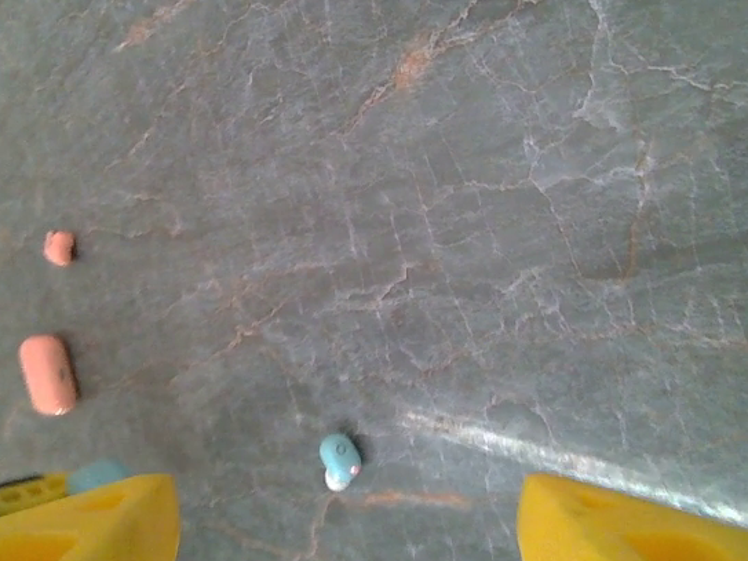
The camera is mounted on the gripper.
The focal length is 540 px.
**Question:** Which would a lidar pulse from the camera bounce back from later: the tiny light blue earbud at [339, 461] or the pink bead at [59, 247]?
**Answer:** the pink bead

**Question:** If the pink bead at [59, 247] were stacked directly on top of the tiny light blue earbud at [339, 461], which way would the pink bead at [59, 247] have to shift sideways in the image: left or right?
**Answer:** right

